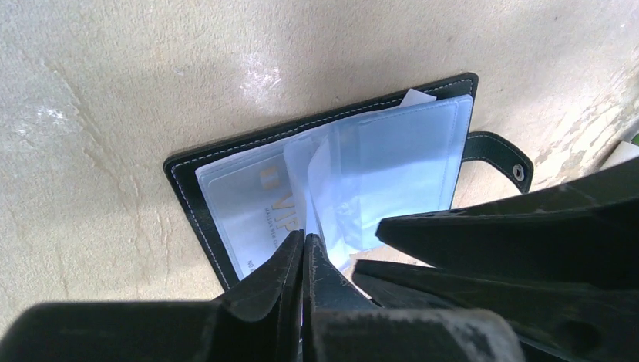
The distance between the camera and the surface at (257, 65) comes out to 0.130 m.
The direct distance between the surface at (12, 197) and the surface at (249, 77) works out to 0.100 m.
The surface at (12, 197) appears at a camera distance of 0.124 m.
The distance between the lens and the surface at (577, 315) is 0.076 m.
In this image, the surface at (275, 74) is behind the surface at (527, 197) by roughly 0.021 m.
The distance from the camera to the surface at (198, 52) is 0.119 m.
